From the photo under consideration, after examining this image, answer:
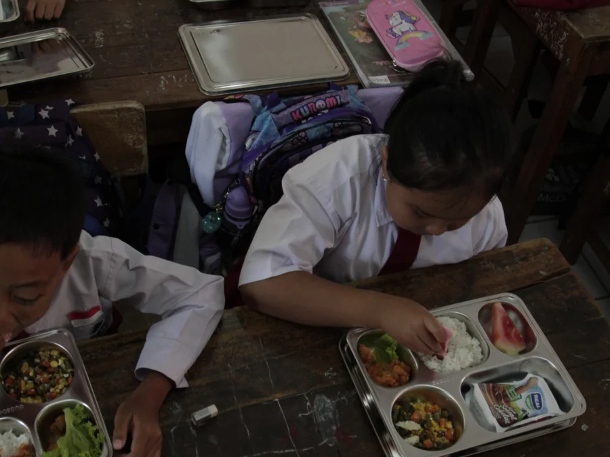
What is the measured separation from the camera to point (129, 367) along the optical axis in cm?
120

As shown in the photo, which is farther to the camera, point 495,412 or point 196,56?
point 196,56

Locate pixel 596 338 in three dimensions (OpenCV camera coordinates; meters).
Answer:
(0.58, 0.22, 1.36)

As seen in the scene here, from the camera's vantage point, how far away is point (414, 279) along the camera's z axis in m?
1.42

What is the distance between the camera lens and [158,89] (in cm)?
181

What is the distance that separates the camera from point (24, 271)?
1031 mm

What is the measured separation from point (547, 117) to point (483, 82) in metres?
1.01

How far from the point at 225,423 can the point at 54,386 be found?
30 centimetres

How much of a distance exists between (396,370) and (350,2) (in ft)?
4.71

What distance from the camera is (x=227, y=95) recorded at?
5.98ft

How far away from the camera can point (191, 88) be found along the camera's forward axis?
1825mm

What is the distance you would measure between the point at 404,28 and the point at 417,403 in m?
1.32

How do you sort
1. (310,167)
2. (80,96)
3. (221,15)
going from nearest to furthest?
(310,167)
(80,96)
(221,15)

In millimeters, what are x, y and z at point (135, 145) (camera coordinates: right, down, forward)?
(-412, -202, 1624)

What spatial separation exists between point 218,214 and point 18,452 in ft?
2.84

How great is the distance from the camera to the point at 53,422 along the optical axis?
1101 mm

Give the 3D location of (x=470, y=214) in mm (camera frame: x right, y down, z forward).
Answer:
(315, -27, 1291)

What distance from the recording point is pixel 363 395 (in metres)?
1.20

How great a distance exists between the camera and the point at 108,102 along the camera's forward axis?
1.69 metres

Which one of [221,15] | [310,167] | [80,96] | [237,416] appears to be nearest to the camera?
[237,416]

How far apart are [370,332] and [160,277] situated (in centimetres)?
43

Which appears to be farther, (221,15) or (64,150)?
(221,15)

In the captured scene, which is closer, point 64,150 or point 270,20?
point 64,150
